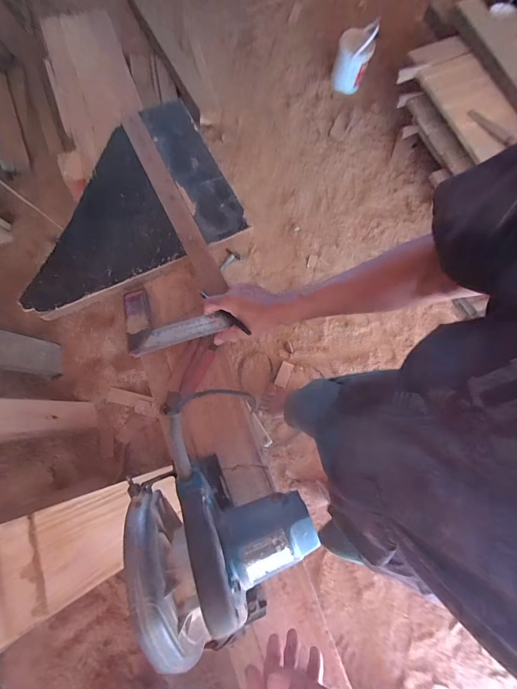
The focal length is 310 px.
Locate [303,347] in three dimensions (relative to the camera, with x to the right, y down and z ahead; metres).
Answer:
(0.191, 0.014, 1.320)

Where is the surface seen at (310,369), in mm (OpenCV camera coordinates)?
(214, 103, 1293)

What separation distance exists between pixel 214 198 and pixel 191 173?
0.076 m

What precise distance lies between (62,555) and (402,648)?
1140 mm

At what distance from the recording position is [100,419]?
1067 mm

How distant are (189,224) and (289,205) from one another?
3.285 ft

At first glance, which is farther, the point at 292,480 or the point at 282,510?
the point at 292,480

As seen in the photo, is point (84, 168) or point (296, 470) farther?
point (296, 470)

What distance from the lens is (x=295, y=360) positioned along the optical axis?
130.9 cm

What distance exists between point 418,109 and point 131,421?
174.2 centimetres

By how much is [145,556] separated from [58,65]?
0.900 metres

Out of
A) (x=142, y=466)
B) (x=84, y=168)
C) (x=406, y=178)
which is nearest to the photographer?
(x=84, y=168)

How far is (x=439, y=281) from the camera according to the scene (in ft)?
1.210

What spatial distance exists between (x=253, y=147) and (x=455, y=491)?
1651 mm

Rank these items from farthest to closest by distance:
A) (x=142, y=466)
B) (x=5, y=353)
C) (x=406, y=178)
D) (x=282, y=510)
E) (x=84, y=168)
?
(x=406, y=178)
(x=142, y=466)
(x=5, y=353)
(x=84, y=168)
(x=282, y=510)

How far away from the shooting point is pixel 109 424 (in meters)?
1.081

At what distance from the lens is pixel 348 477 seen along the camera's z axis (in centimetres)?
41.6

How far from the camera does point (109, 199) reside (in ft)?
1.914

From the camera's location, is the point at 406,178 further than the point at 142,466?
Yes

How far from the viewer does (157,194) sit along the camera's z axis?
1.926 ft

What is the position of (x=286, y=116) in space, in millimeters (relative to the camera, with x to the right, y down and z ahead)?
(139, -1138, 1559)

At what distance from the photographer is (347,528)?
1.394 ft

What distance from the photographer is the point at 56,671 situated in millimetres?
849
